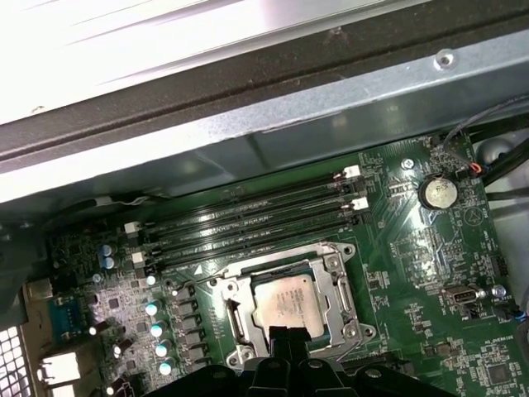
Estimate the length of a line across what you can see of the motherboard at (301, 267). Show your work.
Physical size ≈ 30.6 cm
Opposite edges: (54, 271), (505, 264)
Size in the image = √((505 − 54)² + (271 − 264)²) = 451 px
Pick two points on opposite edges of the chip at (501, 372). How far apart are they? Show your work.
Physical size ≈ 1.2 cm
Opposite edges: (489, 376), (508, 371)
Size in the image = √((508 − 489)² + (376 − 371)²) = 20 px
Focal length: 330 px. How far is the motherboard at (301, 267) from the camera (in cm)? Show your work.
Distance from the camera = focal length × physical size / size in the image = 330 × 30.6 / 451 = 22.4 cm
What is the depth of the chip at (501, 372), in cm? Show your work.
Distance from the camera = focal length × physical size / size in the image = 330 × 1.2 / 20 = 19.8 cm
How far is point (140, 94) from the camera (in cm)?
7.7
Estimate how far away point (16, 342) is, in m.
0.196
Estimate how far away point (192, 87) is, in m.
0.076
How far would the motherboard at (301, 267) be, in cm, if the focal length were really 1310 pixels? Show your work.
Distance from the camera = focal length × physical size / size in the image = 1310 × 30.6 / 451 = 88.9 cm
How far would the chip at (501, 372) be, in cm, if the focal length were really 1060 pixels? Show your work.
Distance from the camera = focal length × physical size / size in the image = 1060 × 1.2 / 20 = 63.6 cm
